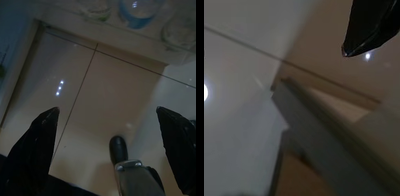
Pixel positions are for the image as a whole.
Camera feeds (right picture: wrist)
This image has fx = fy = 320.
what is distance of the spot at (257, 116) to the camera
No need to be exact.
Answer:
72 centimetres
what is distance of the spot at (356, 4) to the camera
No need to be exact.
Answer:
11 centimetres
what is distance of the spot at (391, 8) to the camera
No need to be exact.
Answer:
9 centimetres
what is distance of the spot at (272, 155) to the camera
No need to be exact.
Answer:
76 centimetres
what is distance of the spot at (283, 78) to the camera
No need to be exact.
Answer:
73 centimetres
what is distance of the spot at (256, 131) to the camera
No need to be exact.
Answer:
73 centimetres
